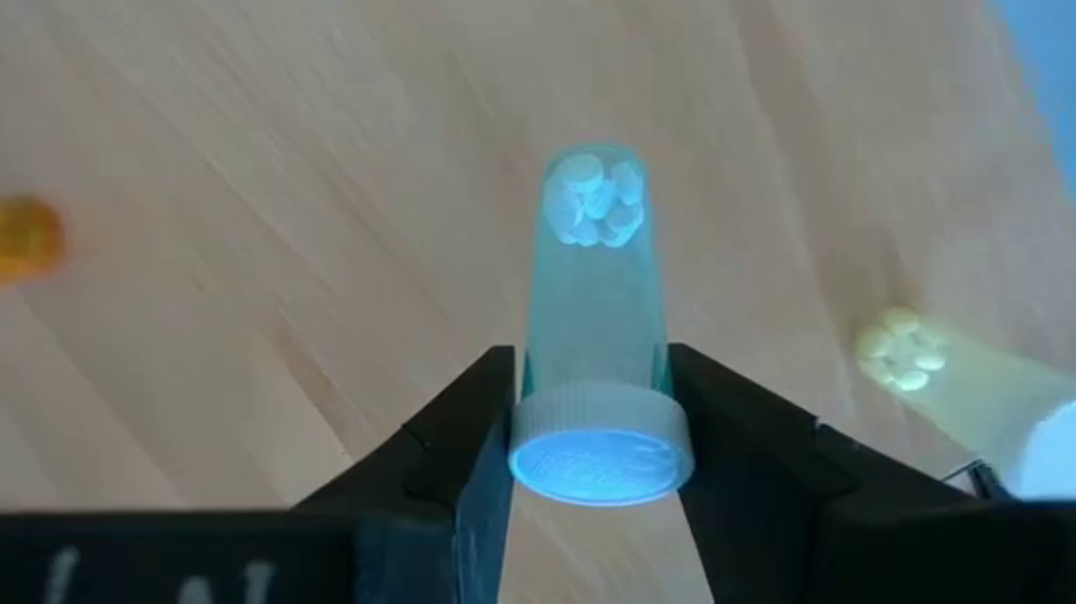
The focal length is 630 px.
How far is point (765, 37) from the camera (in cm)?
15.1
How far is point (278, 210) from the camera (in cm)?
16.0
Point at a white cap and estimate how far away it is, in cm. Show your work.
Location: (599, 454)
Edges: (512, 443), (688, 443)
Size in the image = 688 - 512 = 176 px
Real size: about 2.4 cm
Distance = focal length * real size / size in the image = 630 * 2.4 / 176 = 8.6 cm
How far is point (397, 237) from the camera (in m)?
0.162
